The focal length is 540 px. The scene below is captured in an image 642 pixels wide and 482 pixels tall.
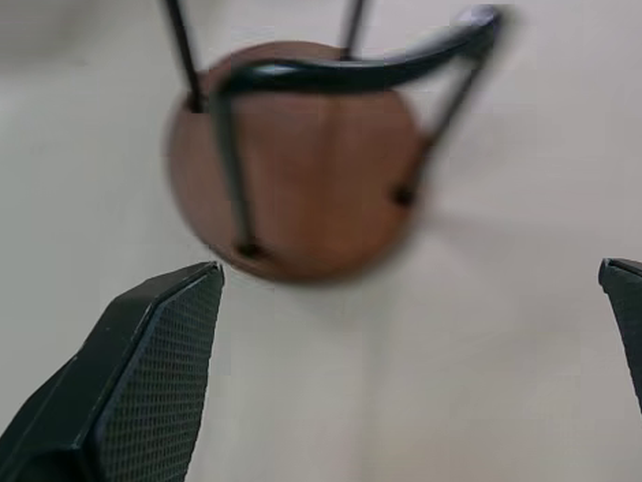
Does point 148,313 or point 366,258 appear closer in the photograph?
point 148,313

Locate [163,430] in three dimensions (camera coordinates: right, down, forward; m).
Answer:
(-0.021, 0.025, 0.074)

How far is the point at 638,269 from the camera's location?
8.8 centimetres

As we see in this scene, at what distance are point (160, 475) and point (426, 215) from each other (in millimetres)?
172

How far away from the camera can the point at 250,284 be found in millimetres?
212

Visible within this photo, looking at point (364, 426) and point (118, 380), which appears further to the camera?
point (364, 426)

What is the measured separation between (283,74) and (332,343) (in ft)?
0.422

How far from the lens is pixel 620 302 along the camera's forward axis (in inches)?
3.62

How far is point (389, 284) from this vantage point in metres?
0.217

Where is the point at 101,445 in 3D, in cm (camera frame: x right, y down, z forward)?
(-2.3, 2.2, 6.0)

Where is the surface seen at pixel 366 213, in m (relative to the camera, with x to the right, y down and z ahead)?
(0.019, -0.011, 0.219)

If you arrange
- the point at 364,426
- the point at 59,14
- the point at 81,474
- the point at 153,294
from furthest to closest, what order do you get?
the point at 59,14, the point at 364,426, the point at 153,294, the point at 81,474

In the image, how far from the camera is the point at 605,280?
9.6cm

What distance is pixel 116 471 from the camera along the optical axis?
0.062 meters

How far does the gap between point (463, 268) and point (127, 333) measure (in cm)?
17.0

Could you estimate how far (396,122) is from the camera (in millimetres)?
231

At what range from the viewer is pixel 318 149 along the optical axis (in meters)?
0.225

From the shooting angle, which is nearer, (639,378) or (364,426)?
(639,378)

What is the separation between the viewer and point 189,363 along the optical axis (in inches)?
3.35

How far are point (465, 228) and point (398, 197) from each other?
0.032 metres

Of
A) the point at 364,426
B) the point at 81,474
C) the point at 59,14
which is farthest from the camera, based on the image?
the point at 59,14
